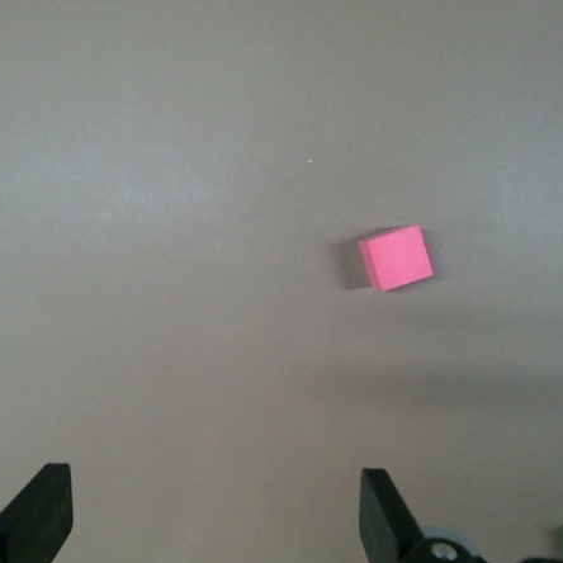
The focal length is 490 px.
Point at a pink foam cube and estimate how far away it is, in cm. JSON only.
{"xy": [397, 259], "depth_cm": 54.7}
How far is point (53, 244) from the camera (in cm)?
63.1
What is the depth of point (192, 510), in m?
0.673
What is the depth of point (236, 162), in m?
0.600
